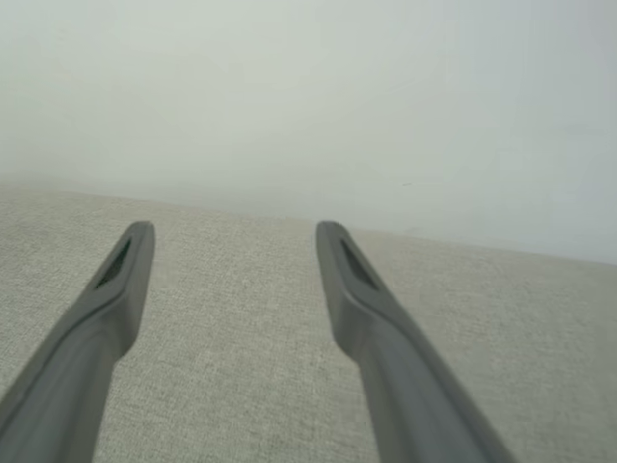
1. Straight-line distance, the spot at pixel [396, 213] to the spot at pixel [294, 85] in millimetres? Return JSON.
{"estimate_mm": 221}
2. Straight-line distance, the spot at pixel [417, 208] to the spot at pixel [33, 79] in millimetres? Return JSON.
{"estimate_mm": 603}
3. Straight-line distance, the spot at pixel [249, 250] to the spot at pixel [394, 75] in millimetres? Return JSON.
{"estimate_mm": 285}
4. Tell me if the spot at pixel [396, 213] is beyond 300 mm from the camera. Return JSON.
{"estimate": true}
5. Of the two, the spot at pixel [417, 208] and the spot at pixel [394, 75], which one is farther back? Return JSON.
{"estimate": "spot at pixel [417, 208]"}
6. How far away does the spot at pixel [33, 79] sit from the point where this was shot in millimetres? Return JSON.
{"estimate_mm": 559}
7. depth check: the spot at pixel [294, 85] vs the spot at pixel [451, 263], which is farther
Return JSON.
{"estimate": "spot at pixel [294, 85]"}
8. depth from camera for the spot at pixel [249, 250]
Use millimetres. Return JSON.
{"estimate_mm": 362}
